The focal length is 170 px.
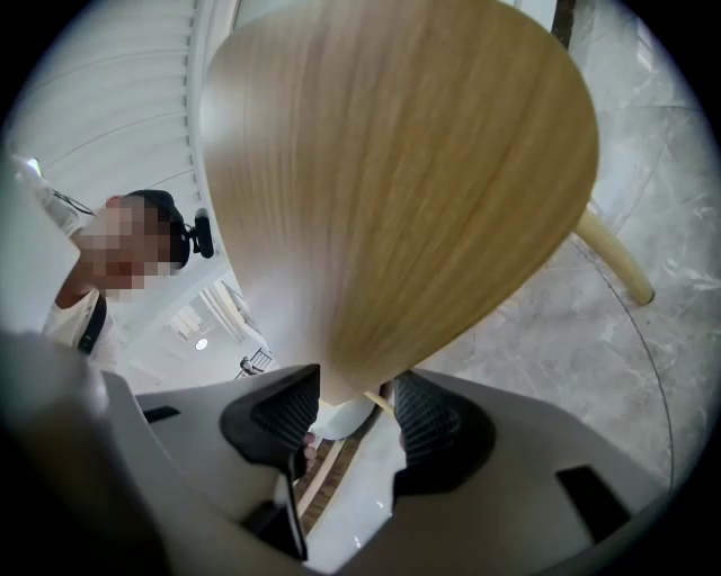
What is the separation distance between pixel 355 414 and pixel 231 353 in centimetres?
810.6

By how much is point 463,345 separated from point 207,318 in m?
8.56

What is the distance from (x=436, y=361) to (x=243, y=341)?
27.883ft

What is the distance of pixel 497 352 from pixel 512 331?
6.9cm

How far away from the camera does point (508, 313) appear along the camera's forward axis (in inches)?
15.01

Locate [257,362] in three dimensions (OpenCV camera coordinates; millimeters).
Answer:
(-4501, 3359, 6594)

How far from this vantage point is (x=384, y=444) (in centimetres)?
64.4

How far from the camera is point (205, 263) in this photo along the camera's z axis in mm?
2199

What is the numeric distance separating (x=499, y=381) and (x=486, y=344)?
0.13 meters

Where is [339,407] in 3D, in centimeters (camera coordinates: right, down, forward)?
(-10.8, 69.8, 86.4)

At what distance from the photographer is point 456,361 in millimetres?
516

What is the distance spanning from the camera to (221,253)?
239.0 cm

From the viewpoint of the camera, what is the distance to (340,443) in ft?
2.90

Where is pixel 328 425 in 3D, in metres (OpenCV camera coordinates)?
(-0.181, 0.837, 0.855)

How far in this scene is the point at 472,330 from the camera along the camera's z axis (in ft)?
1.70

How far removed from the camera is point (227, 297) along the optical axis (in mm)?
5527

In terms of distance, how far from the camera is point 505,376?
30.0 cm
